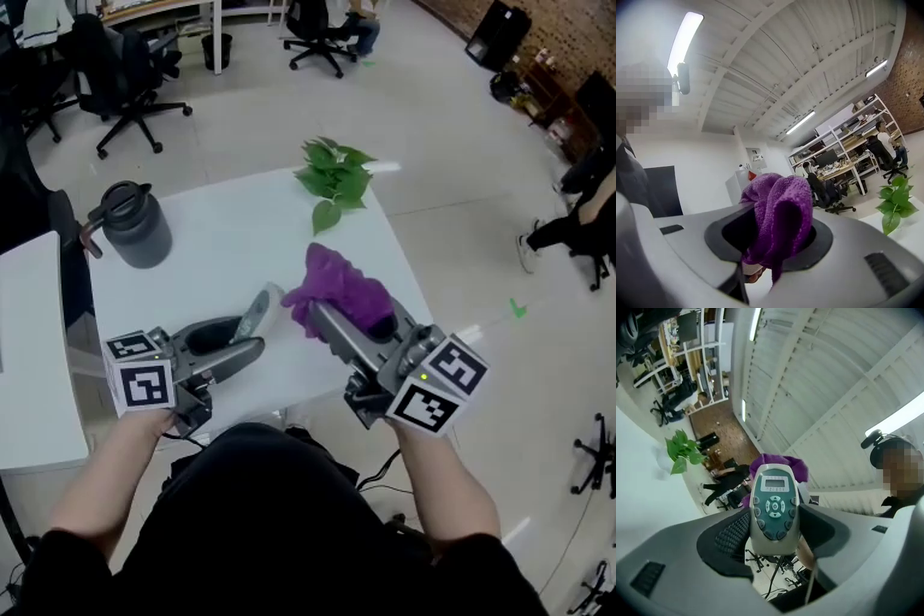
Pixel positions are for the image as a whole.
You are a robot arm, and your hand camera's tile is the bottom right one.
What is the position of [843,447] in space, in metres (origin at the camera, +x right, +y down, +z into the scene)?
(1.546, -0.295, 1.571)

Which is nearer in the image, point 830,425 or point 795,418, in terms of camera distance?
point 830,425

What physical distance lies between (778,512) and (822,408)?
2152mm

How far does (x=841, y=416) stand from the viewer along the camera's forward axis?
1.31m

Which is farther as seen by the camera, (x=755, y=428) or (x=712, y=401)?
(x=755, y=428)

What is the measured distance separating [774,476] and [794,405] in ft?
8.26

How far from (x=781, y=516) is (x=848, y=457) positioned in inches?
87.69

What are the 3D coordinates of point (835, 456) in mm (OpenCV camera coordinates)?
(1533, -116, 1826)

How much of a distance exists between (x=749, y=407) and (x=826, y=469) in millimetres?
4212

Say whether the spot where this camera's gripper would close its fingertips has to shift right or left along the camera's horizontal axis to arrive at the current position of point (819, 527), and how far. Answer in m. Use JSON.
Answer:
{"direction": "right", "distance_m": 0.033}

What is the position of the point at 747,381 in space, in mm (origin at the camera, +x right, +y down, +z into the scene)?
(-946, -3206, 2891)

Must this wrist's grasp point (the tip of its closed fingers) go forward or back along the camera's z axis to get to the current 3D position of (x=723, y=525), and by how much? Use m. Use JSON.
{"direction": "back", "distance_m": 0.042}

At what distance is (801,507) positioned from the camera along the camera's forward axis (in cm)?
9.9

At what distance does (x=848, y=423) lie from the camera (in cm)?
127.5

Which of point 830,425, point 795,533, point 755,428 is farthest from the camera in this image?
point 755,428

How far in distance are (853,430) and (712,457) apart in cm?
478.3

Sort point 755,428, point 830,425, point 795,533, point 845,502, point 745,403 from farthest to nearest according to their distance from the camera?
point 755,428 → point 745,403 → point 845,502 → point 830,425 → point 795,533

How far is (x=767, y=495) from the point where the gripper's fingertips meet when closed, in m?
0.02

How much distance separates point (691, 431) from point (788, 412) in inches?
174.56

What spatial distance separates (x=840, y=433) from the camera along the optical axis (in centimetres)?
148.9

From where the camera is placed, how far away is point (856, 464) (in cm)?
147.1

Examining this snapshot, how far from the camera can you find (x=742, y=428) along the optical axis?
4.65 meters

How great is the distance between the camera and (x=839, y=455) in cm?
173.4

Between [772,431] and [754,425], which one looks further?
[754,425]

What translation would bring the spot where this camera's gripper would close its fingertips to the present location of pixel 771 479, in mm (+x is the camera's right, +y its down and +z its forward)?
(-13, -28, 9)

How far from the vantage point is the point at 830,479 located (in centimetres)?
225.7

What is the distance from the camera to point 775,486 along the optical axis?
11.6 centimetres
